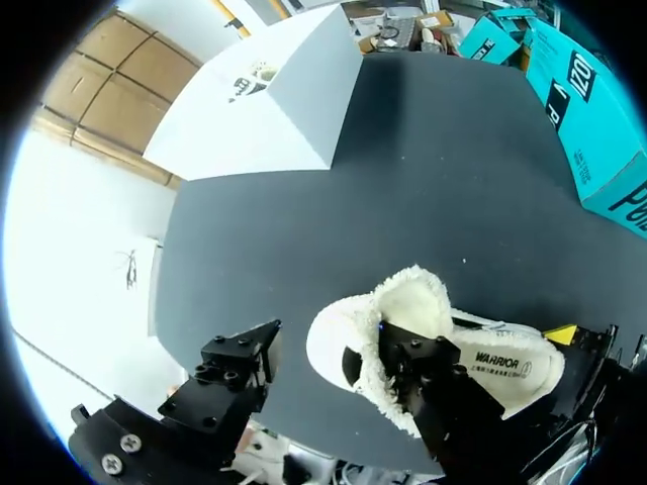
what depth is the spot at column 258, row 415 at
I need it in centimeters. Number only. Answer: 23.1
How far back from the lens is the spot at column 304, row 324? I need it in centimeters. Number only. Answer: 23.3
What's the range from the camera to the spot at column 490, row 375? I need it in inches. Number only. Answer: 5.2
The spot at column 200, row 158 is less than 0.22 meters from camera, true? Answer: no
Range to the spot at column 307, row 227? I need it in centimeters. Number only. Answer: 25.5
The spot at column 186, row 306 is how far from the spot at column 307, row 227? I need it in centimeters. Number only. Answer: 28.6
